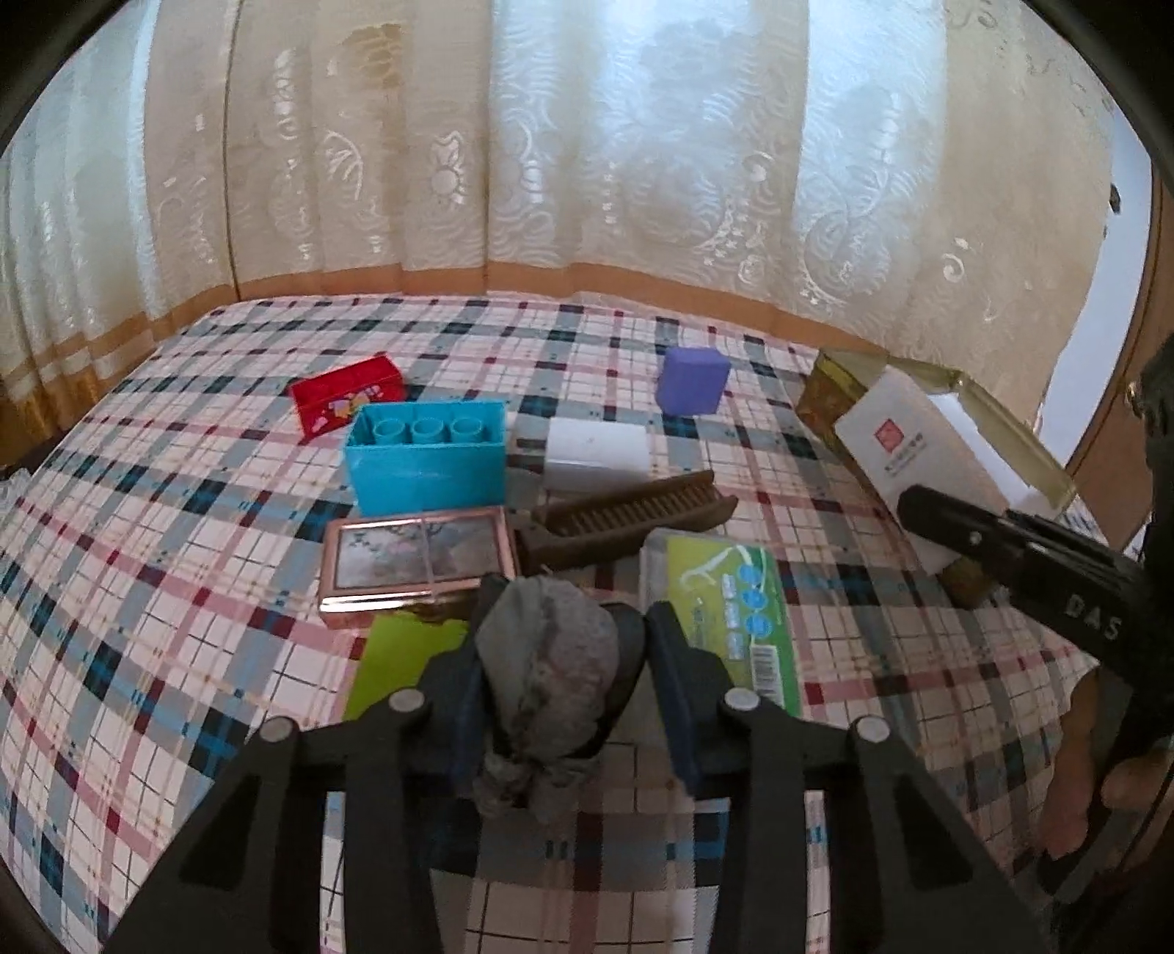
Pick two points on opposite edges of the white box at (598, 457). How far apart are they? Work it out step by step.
Real size ≈ 4.7 cm
Opposite edges: (545, 457), (651, 457)
Size in the image = 651 - 545 = 106 px
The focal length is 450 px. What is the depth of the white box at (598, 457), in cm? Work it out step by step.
Distance from the camera = focal length · real size / size in the image = 450 · 4.7 / 106 = 20.0 cm
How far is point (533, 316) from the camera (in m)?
0.36
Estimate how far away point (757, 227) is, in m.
0.32
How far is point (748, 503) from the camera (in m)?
0.22
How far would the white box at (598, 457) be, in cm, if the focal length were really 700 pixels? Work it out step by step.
Distance from the camera = focal length · real size / size in the image = 700 · 4.7 / 106 = 31.0 cm
